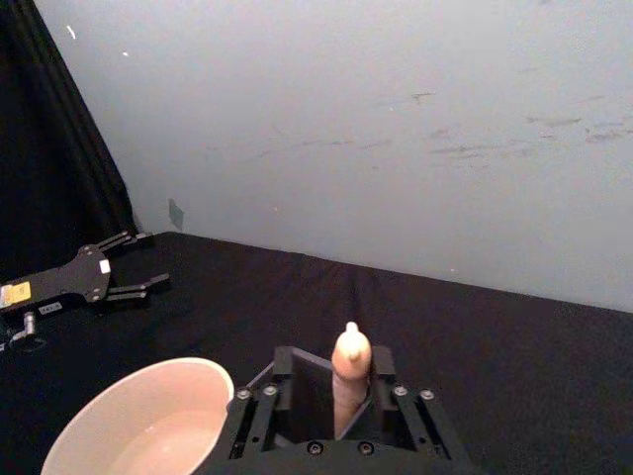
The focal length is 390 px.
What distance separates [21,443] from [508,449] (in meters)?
0.440

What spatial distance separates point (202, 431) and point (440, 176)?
1.120 ft

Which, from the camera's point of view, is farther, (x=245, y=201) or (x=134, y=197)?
(x=134, y=197)

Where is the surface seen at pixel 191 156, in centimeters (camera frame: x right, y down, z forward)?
(-22.8, -15.0, 72.3)

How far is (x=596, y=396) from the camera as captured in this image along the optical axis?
11.43 inches

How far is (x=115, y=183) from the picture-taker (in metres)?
0.949

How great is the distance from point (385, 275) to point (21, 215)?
2.714 ft

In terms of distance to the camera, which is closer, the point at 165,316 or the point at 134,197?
the point at 165,316

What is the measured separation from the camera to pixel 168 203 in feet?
2.828

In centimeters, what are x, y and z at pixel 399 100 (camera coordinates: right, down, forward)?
(9.1, -14.8, 41.8)

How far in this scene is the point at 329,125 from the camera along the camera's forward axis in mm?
491

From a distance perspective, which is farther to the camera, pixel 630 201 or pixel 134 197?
pixel 134 197

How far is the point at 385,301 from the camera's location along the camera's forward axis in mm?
460

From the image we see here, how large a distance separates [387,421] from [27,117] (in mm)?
1035

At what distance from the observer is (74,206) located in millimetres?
937

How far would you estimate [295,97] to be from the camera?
50.6 cm

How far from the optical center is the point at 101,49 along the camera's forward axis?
0.753 m
